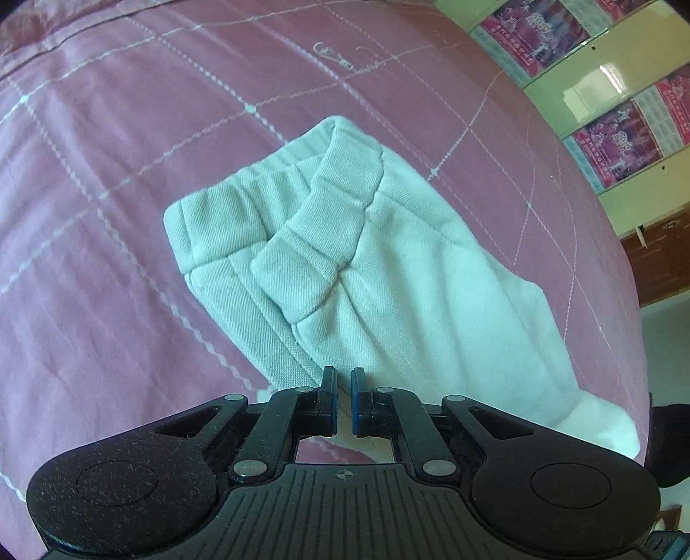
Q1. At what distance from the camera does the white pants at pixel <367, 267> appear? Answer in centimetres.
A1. 17.9 centimeters.

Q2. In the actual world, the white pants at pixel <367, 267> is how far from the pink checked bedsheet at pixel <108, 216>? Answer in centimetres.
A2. 15.4 centimeters.

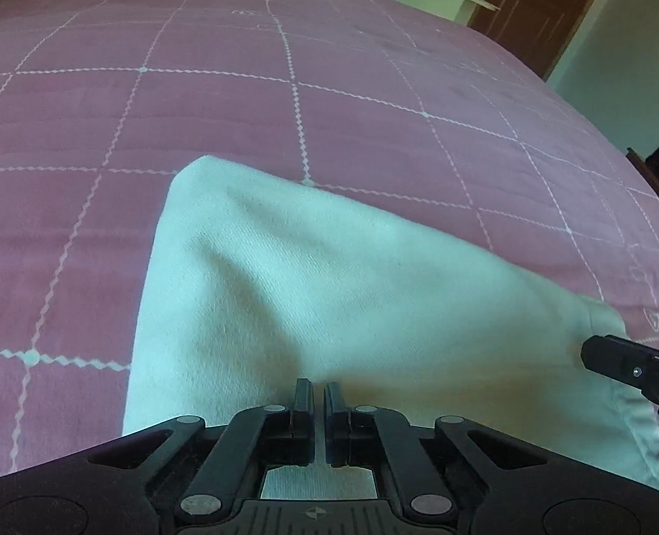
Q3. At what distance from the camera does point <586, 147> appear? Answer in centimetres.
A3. 63.7 centimeters.

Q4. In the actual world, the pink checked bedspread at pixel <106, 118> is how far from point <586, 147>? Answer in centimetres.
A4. 79.6 centimeters.

